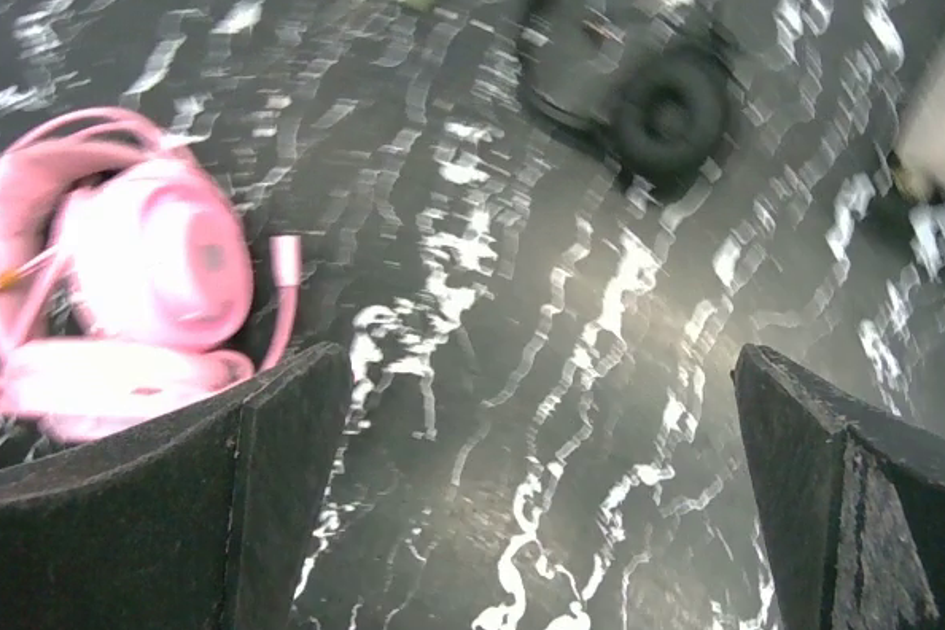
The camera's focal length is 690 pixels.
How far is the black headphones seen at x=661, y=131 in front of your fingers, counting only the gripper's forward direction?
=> Approximately 23.3 centimetres.
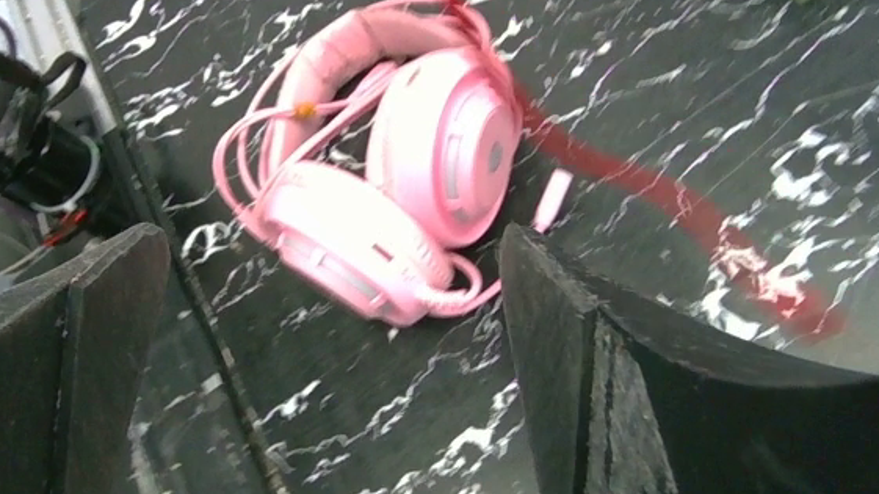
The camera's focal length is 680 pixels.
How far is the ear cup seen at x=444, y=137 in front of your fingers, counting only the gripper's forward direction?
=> Approximately 13.5 centimetres.
